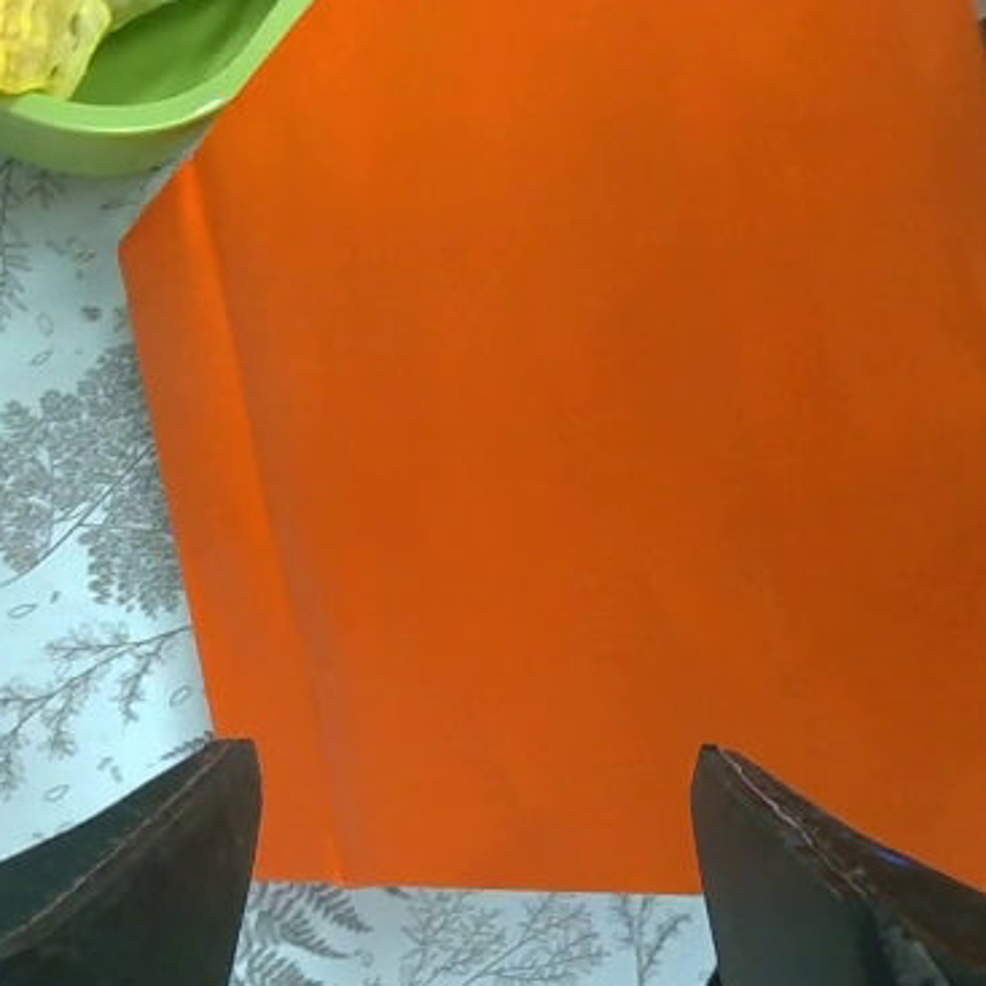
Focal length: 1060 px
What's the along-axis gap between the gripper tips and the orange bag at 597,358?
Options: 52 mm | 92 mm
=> 92 mm
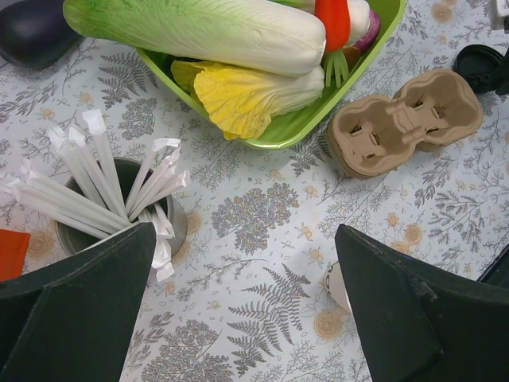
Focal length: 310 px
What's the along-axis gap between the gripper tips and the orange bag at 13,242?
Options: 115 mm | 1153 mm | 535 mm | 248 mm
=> 115 mm
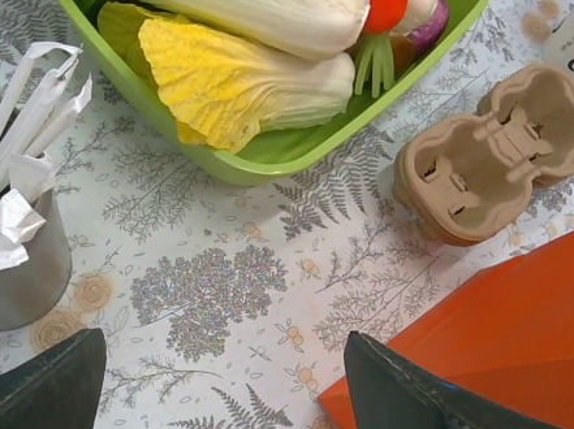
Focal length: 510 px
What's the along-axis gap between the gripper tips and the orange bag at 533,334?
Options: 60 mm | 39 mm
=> 60 mm
